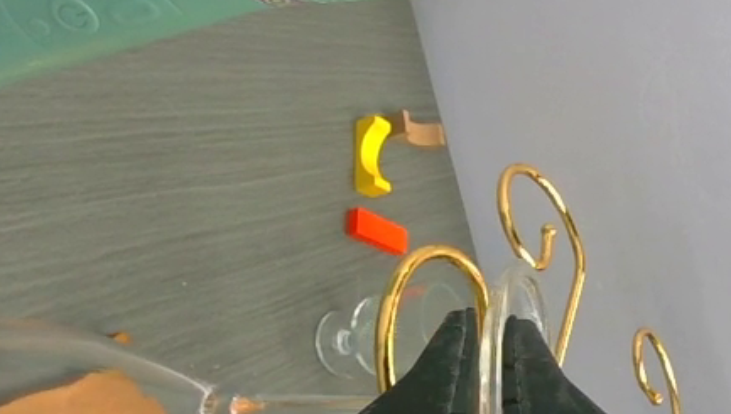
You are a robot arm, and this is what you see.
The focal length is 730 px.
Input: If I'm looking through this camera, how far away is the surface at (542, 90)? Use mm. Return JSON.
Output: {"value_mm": 845}
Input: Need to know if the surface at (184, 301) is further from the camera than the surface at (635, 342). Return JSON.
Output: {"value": false}
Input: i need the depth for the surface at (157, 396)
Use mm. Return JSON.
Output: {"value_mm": 501}
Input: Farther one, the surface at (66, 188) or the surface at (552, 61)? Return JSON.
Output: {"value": "surface at (552, 61)"}
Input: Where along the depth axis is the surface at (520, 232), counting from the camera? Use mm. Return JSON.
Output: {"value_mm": 886}
